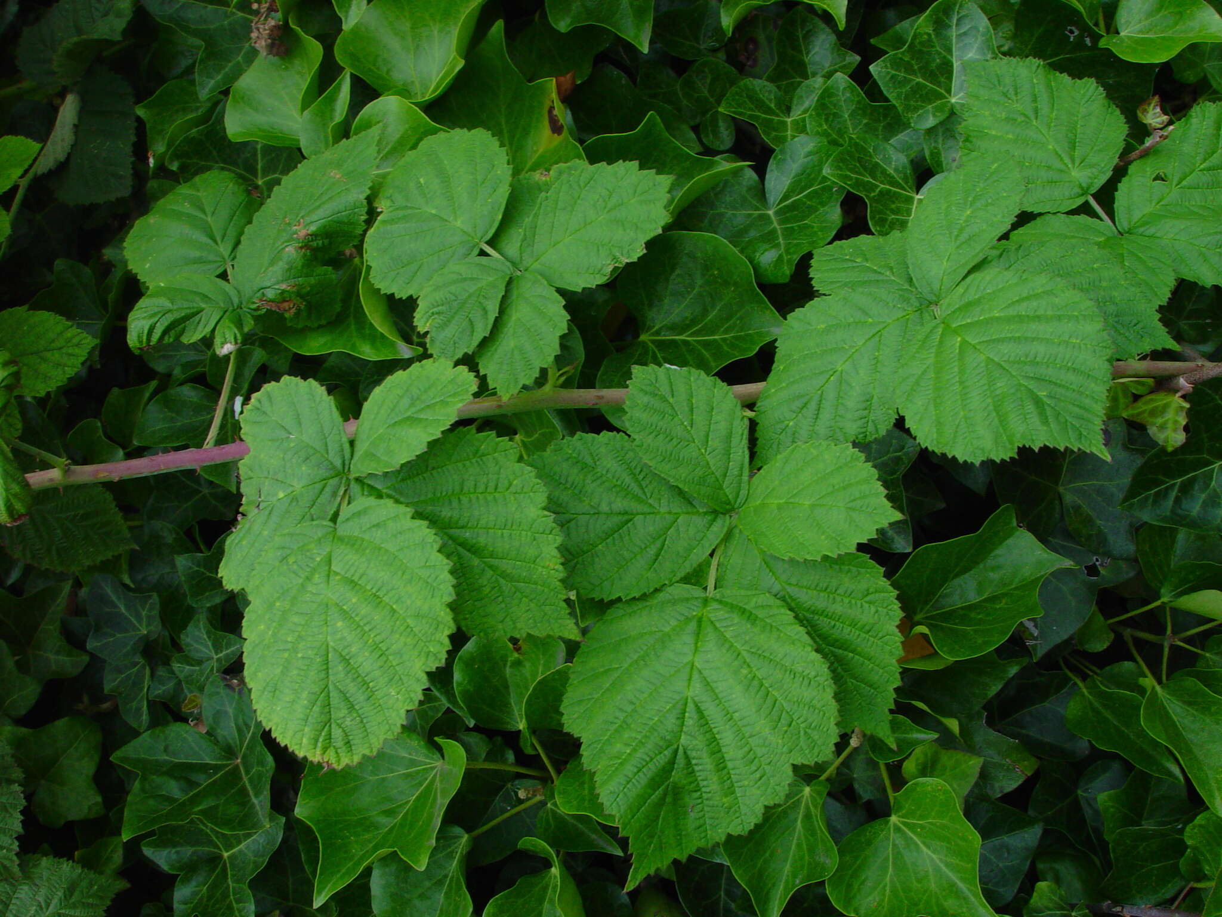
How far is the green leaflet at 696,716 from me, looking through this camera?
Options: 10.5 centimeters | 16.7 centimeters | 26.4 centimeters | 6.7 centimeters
26.4 centimeters
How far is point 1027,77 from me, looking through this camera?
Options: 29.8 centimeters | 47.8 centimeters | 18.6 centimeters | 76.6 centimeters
29.8 centimeters
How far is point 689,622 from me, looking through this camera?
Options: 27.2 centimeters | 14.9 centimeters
27.2 centimeters
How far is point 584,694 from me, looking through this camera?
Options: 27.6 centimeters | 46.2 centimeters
27.6 centimeters
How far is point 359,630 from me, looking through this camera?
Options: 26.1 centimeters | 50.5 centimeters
26.1 centimeters
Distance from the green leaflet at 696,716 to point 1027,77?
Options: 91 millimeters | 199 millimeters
199 millimeters
